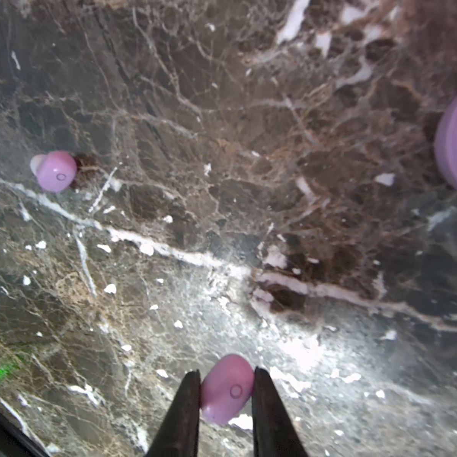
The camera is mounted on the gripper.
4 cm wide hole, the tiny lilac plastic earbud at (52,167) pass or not Yes
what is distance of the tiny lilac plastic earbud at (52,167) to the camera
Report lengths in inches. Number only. 5.0
